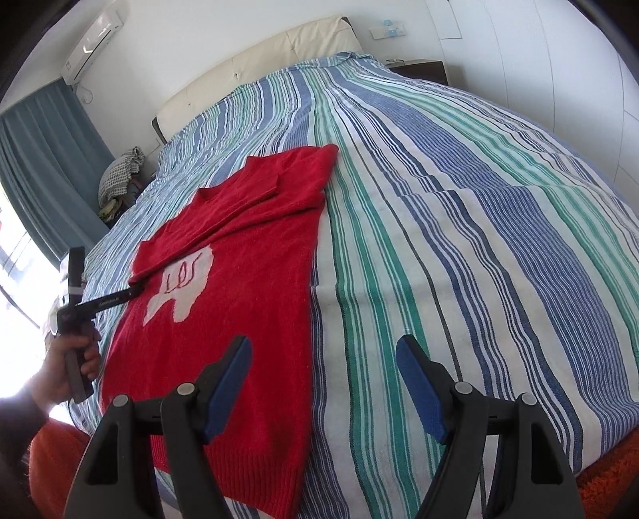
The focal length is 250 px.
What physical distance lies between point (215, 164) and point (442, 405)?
82.2 centimetres

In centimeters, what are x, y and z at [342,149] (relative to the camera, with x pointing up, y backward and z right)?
(18.9, -33.6, 3.0)

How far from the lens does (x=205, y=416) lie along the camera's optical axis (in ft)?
0.199

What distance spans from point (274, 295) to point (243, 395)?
0.254ft

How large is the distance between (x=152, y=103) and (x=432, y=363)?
8.017 ft

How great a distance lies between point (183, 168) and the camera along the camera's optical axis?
1025 mm

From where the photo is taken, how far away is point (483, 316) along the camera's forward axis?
0.407 ft

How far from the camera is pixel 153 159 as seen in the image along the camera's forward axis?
175.8 centimetres

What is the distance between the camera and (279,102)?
3.337ft

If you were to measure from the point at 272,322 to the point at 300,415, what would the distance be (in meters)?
0.069

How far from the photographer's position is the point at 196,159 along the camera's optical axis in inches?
38.65

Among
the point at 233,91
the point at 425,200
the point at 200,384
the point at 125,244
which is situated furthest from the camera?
the point at 233,91

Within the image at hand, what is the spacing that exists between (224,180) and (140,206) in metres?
0.943

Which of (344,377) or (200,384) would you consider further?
(344,377)

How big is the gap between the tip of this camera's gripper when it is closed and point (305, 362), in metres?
0.023

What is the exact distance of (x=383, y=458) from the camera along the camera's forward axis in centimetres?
9.7

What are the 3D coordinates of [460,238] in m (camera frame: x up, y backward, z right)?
(0.027, -0.162, 0.103)

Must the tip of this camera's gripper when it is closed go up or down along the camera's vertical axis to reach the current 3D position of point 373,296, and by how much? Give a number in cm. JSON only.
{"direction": "up", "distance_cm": 2.2}

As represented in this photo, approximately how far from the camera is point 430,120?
287mm

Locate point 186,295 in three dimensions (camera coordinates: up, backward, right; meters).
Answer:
(-0.022, -0.238, -0.148)

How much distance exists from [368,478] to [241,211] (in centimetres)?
30.9

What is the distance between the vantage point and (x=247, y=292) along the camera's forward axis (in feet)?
0.650

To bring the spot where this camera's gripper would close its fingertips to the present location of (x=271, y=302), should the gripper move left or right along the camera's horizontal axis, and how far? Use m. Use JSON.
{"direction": "left", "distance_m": 0.039}

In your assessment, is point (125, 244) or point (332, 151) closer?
point (332, 151)

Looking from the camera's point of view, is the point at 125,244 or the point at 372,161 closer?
the point at 372,161

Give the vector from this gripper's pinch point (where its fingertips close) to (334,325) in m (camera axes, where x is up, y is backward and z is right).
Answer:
(0.003, -0.032, 0.007)

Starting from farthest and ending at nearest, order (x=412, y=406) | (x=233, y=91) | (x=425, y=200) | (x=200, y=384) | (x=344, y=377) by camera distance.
(x=233, y=91) → (x=425, y=200) → (x=344, y=377) → (x=412, y=406) → (x=200, y=384)
